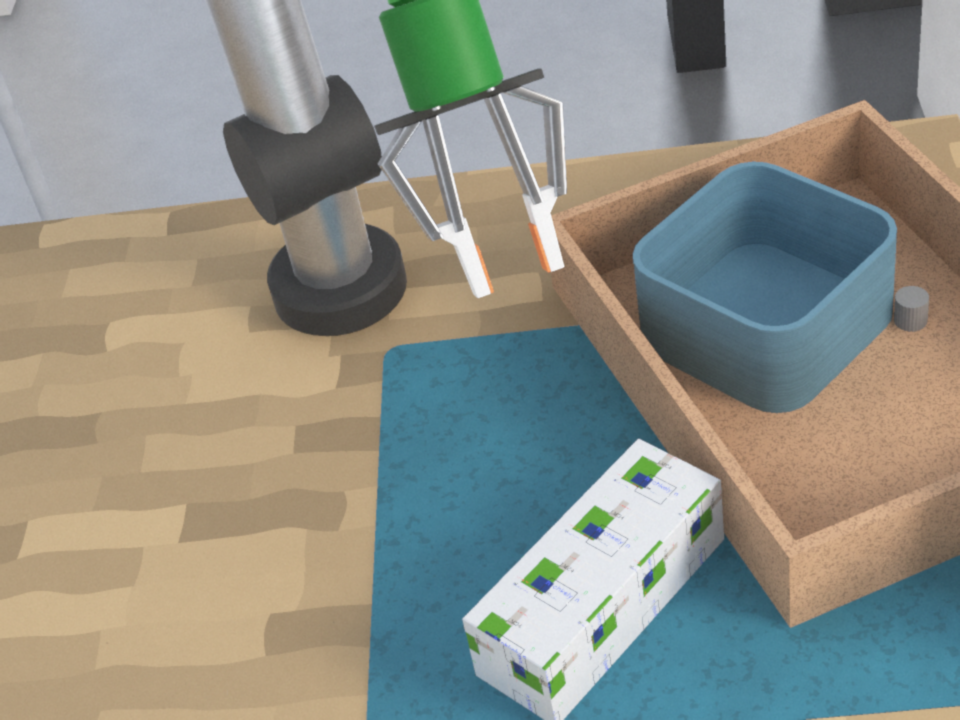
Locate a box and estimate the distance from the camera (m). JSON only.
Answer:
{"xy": [595, 580], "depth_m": 1.060}

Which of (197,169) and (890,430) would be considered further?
(197,169)

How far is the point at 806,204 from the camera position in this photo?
1300mm

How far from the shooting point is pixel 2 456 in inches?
51.92

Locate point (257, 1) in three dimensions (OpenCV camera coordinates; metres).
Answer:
(-0.164, -0.265, 1.194)

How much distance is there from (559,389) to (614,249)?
0.481 feet

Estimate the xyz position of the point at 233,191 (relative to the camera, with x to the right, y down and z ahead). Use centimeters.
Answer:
(-40.4, -27.6, 265.1)

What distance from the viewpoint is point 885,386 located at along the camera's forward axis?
1.232 m

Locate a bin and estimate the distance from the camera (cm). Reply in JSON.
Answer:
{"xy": [768, 276], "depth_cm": 133.5}

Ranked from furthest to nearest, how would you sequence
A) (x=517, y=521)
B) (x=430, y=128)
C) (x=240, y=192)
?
1. (x=240, y=192)
2. (x=517, y=521)
3. (x=430, y=128)

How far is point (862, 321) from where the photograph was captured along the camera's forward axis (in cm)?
124.0

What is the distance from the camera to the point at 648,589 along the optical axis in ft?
3.564

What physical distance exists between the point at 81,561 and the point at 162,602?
84 mm

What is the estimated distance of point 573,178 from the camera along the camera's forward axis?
147.6 centimetres

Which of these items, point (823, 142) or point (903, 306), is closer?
point (903, 306)

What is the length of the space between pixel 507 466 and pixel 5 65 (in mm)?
2120

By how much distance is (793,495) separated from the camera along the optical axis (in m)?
1.168

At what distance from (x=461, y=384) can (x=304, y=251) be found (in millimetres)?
172

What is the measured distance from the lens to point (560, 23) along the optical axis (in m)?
2.874
